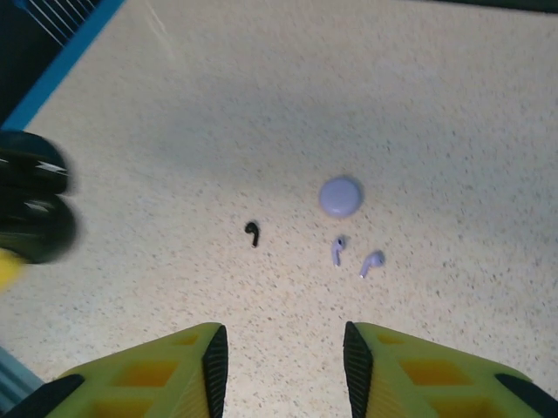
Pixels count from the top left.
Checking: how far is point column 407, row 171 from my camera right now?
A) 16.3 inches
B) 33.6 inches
A
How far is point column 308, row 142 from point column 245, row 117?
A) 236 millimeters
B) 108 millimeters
B
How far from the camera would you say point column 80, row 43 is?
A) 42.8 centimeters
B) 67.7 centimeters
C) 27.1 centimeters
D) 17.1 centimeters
B
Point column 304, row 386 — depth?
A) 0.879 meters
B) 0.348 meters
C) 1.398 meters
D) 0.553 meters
B
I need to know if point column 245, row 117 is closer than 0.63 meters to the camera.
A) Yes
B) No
A
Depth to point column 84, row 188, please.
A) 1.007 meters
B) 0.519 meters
B
